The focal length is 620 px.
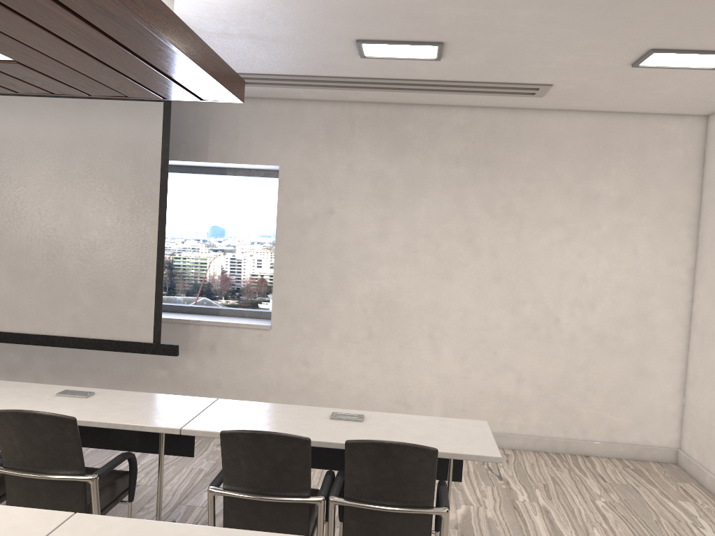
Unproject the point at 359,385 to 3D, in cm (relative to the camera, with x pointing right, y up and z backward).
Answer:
(2, -104, -549)

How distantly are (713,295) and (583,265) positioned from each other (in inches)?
39.1

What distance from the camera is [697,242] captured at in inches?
204

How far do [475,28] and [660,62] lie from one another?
125cm

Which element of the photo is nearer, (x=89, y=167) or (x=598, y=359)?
(x=89, y=167)

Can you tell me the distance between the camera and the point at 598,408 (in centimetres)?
531

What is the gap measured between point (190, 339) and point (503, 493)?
298 centimetres

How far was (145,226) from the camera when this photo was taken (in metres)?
4.95

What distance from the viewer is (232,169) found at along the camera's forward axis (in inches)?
232

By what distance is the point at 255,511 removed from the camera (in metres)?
2.62

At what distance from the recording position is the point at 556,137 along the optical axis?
5.25 metres

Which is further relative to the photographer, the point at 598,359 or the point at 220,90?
the point at 598,359

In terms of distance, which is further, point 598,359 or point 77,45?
point 598,359

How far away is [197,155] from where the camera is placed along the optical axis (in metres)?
5.54

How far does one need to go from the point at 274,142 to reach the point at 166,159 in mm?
993

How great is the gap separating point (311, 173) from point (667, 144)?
3.02m

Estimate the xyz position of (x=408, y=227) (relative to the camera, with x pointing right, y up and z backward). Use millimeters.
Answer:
(447, 358, -5396)

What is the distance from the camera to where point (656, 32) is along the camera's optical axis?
10.8 feet

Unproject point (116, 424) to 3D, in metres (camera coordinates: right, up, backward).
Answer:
(-1.16, -0.75, -2.98)

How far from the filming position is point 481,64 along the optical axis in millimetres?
4071

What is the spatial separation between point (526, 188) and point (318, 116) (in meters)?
1.90

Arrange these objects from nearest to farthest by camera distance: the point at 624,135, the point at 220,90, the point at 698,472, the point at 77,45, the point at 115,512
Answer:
1. the point at 77,45
2. the point at 220,90
3. the point at 115,512
4. the point at 698,472
5. the point at 624,135

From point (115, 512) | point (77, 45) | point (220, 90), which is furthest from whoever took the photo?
point (115, 512)
